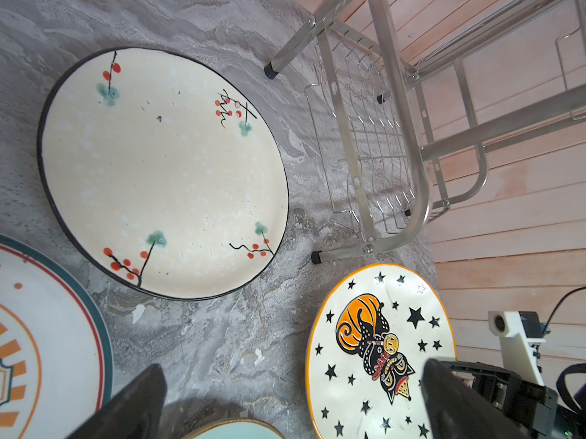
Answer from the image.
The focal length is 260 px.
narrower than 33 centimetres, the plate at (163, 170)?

yes

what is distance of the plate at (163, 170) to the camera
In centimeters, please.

21.1 centimetres

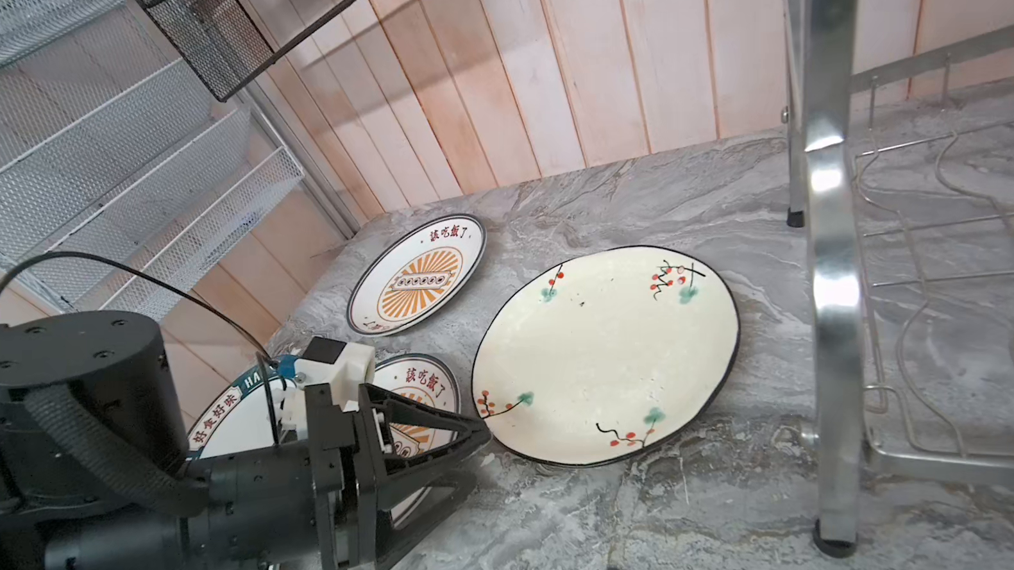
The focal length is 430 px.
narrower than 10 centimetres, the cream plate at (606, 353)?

no

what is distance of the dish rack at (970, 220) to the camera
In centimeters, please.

26.4 centimetres

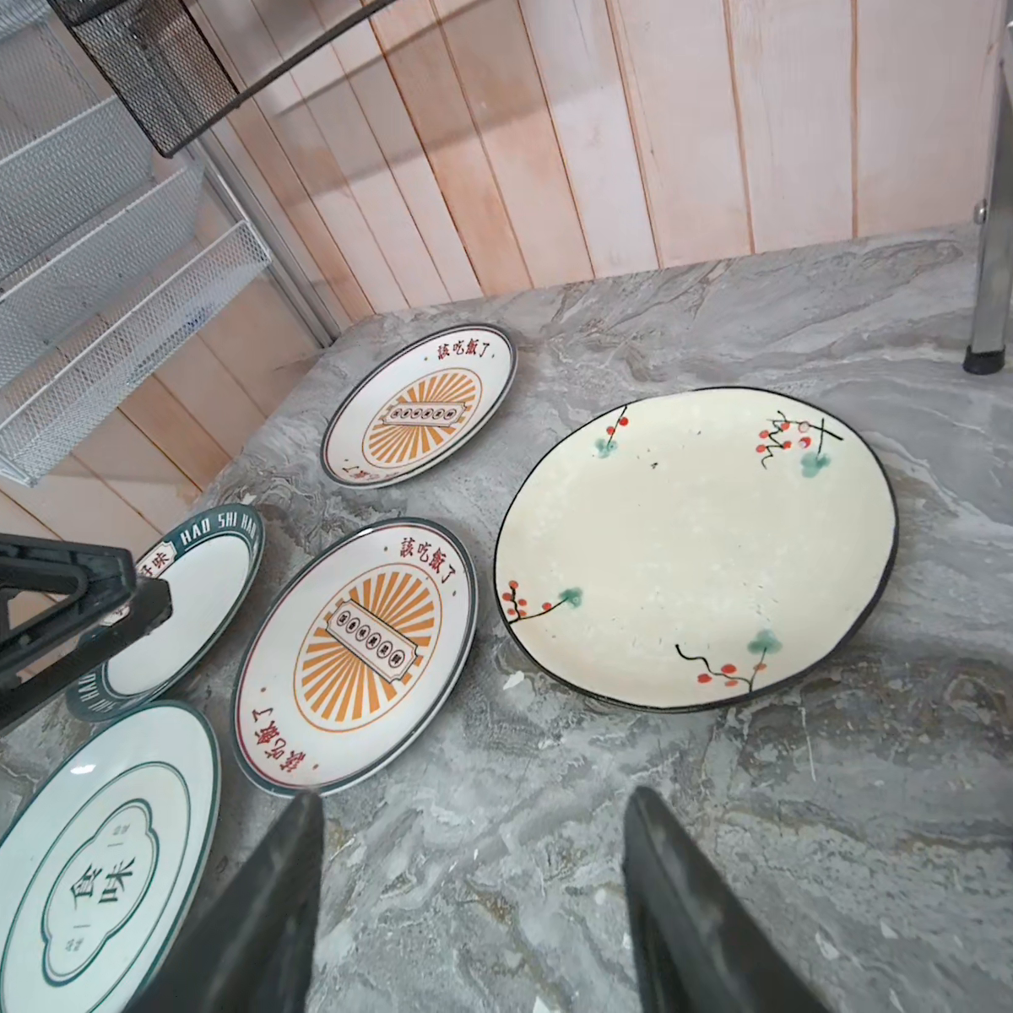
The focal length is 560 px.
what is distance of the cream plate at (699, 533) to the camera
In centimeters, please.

29.9 centimetres

